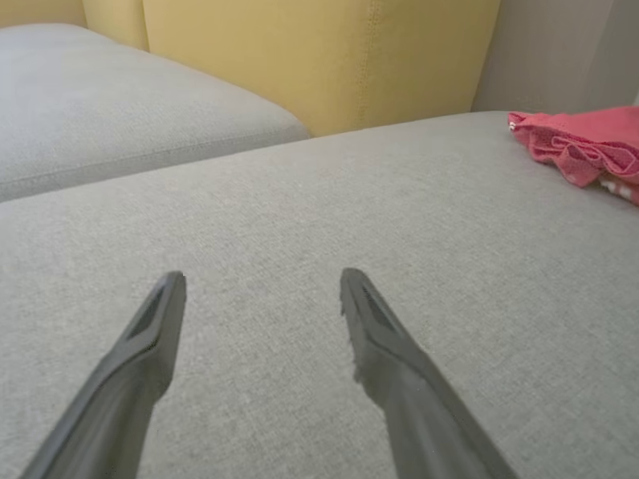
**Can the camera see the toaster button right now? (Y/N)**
N

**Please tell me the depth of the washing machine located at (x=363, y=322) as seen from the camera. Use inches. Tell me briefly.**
I can't find the washing machine in this picture.

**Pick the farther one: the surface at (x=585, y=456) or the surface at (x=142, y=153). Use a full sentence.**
Of the two, the surface at (x=585, y=456) and the surface at (x=142, y=153), the farther is the surface at (x=142, y=153).

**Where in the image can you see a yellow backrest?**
(x=324, y=30)

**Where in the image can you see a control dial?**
I can't tell, because I don't see any control dial.

